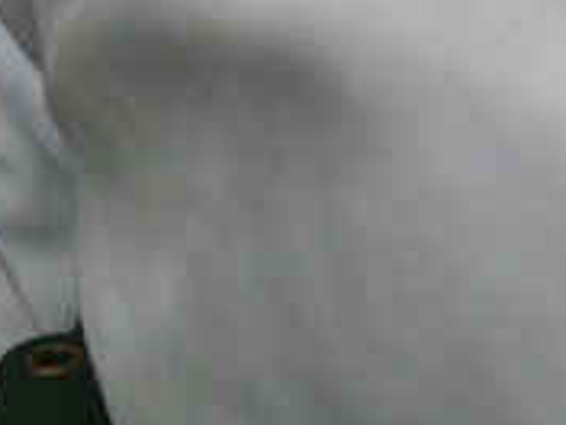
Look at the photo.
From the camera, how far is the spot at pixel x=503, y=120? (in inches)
2.1 inches.
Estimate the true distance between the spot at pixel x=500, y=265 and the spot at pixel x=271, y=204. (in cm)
2.1 centimeters.
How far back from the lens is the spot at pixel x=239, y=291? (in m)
0.064 meters.
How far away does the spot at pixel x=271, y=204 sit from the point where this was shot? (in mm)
63 millimeters.
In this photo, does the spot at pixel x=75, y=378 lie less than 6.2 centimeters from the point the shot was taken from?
No.
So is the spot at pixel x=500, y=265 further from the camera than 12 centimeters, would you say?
No.
